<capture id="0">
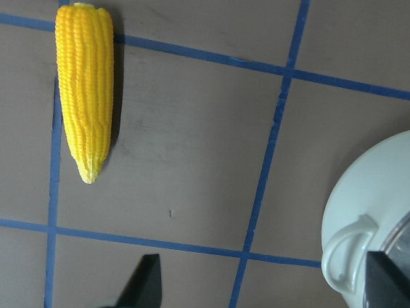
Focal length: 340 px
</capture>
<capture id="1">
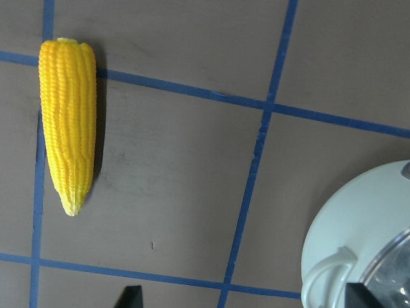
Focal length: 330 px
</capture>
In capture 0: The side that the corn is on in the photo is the left.
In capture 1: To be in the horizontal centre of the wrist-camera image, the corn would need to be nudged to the right.
